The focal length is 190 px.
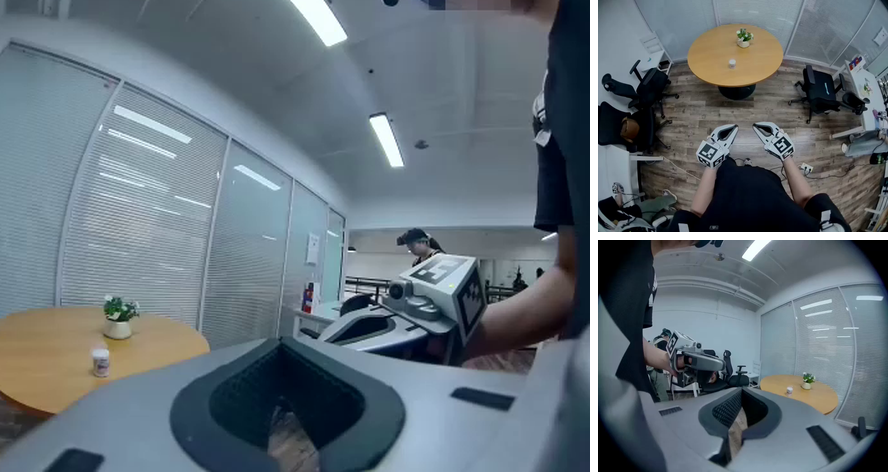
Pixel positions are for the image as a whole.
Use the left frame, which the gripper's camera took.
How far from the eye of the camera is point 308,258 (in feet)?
9.56

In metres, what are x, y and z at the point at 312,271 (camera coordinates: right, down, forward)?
(0.284, 0.561, 2.989)

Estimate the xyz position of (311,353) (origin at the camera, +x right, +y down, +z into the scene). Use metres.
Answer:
(0.009, 0.059, 0.088)

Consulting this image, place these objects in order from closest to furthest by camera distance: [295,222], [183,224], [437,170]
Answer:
[183,224]
[295,222]
[437,170]

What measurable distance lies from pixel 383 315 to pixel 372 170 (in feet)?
13.39

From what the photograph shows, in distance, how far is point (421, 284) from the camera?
18.7 cm

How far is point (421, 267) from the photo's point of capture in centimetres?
21.7

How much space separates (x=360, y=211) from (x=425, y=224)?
1305 millimetres

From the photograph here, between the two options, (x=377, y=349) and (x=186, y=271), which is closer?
(x=377, y=349)

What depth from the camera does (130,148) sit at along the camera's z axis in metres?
1.08

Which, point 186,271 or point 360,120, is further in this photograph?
point 360,120

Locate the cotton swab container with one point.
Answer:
(101, 358)

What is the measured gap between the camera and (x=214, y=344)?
1.59m

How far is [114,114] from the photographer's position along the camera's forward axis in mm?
941

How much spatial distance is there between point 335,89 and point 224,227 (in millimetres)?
2350

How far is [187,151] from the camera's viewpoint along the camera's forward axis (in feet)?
4.78

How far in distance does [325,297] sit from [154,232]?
9.424 feet

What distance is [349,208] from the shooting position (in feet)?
13.59
